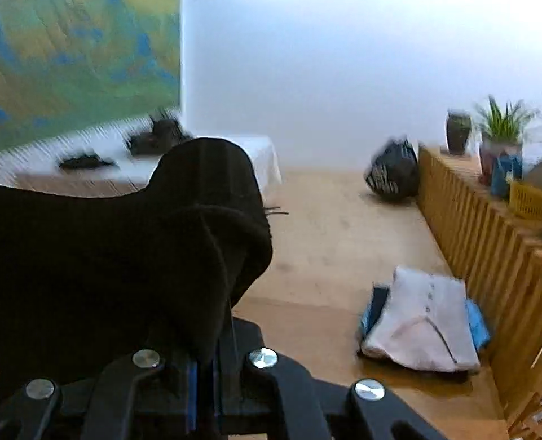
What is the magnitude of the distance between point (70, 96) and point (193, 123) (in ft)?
3.282

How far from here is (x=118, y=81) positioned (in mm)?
1329

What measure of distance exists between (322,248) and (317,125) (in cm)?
100.3

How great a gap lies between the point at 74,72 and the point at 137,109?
47.6 cm

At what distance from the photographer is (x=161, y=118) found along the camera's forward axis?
1.024 m

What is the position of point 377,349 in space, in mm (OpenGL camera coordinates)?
(212, -246, -618)

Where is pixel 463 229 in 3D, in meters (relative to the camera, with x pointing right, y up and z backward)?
(0.555, -0.035, -0.890)

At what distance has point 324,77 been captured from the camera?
1.782 meters

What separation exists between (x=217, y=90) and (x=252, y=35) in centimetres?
39.3

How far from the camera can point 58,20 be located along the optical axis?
0.898 m

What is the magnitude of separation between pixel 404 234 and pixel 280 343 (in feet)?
2.384

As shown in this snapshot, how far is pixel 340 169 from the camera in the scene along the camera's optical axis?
1941 mm

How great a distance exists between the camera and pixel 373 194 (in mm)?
1639

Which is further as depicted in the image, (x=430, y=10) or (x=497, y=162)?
(x=430, y=10)

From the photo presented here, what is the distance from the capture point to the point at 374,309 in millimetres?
741

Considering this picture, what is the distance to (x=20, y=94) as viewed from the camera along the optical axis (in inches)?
32.39

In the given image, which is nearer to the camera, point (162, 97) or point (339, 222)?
point (339, 222)

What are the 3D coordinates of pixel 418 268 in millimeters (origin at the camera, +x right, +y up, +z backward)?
(452, -148, -985)

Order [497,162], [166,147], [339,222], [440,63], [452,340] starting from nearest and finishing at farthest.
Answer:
1. [452,340]
2. [497,162]
3. [166,147]
4. [339,222]
5. [440,63]

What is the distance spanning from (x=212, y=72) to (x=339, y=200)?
1062mm

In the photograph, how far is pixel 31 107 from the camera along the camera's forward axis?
88.9cm

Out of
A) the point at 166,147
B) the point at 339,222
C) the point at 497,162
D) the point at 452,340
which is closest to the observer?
the point at 452,340

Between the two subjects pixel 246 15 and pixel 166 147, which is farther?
pixel 246 15
